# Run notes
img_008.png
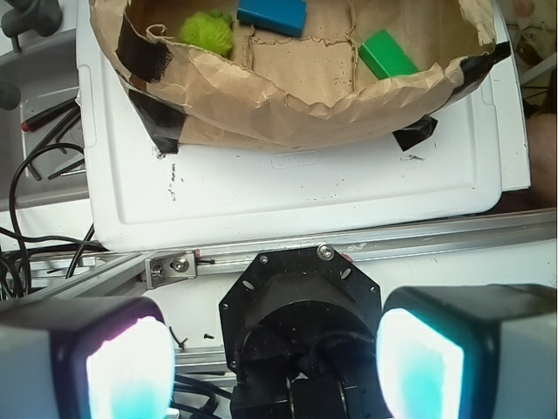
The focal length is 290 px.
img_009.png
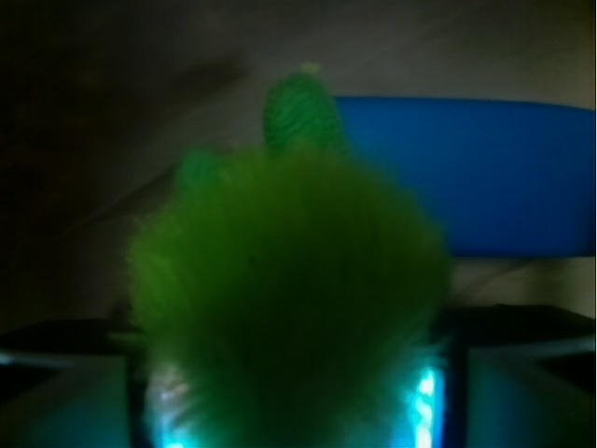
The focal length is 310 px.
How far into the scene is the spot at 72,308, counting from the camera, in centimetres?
Approximately 9.5cm.
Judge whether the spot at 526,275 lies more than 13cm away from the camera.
No.
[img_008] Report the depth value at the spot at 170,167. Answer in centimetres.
Approximately 29.5cm.
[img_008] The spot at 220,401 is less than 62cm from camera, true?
Yes.
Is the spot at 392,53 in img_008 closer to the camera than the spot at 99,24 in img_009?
No.
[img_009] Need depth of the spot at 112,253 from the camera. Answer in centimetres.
Approximately 9.5cm.
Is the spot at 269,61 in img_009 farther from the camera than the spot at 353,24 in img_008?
No.
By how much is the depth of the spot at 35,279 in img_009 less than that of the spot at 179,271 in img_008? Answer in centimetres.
18.7cm.
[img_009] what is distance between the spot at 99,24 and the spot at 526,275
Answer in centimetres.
Approximately 15.9cm.
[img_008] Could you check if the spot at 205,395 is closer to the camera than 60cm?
Yes.
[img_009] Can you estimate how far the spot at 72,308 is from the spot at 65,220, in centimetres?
Approximately 2.9cm.
